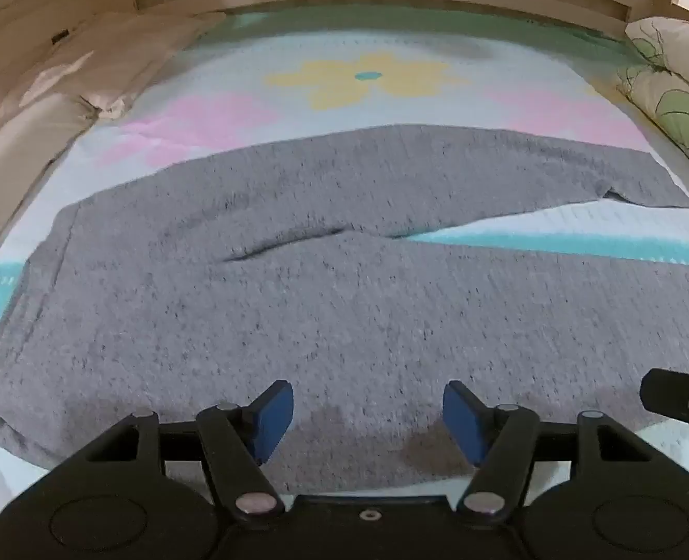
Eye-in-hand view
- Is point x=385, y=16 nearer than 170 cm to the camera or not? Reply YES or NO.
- YES
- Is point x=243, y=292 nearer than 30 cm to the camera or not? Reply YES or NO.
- NO
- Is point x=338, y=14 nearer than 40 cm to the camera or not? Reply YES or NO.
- NO
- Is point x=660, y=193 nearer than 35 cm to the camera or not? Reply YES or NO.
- NO
